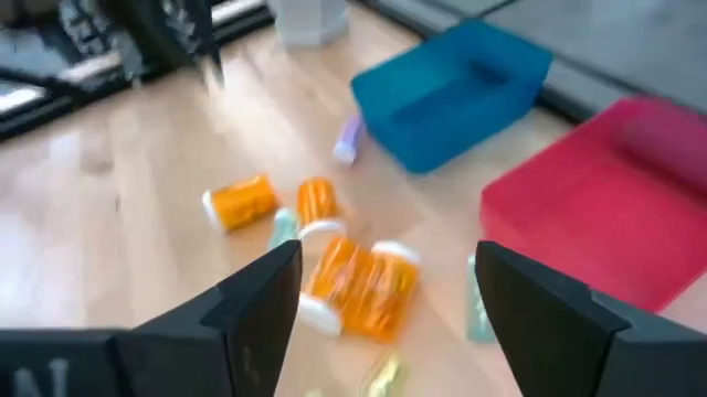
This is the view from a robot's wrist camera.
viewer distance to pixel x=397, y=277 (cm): 29.1
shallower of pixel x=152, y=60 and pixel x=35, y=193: pixel x=35, y=193
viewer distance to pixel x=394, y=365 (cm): 26.7
